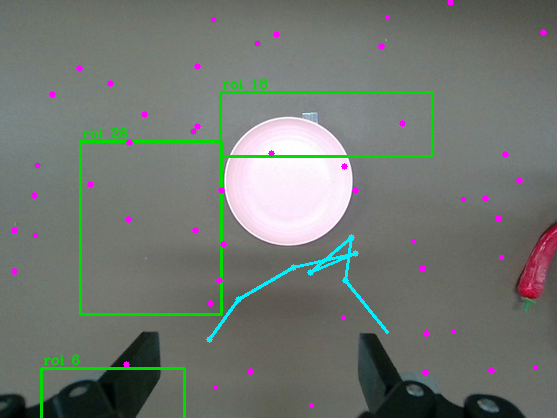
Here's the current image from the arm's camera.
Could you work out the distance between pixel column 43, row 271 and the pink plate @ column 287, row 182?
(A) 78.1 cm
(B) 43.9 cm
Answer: B
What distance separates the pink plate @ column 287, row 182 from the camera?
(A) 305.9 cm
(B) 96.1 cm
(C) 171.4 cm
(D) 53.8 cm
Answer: D
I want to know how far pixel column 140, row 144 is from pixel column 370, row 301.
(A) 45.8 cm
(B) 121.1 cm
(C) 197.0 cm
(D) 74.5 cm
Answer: A
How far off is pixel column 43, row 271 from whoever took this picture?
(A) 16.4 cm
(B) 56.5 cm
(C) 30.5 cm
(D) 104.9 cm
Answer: B
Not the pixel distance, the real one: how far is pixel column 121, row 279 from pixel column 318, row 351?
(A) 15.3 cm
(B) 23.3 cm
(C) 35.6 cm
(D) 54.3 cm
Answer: C
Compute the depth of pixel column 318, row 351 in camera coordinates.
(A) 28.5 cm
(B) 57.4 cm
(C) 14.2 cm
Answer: B
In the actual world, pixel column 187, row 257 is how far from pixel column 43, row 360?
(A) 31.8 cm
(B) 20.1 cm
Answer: A
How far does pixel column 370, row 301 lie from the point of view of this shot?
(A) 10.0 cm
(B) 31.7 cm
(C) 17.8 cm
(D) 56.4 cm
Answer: D
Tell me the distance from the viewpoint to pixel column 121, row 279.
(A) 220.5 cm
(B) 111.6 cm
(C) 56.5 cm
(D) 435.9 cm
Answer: C
